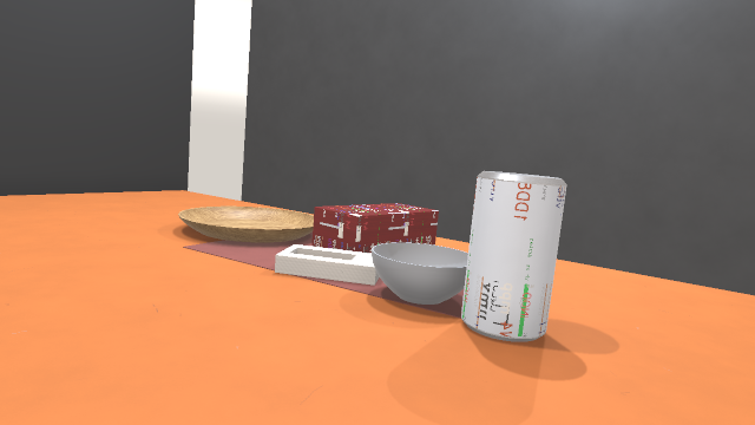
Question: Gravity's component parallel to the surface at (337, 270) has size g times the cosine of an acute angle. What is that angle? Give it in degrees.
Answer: 0

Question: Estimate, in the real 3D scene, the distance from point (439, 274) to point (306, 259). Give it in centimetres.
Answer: 15

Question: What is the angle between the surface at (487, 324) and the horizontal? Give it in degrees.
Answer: 90

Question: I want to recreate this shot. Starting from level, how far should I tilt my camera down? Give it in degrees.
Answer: 7

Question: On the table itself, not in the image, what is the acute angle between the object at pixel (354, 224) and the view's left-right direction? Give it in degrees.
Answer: 49

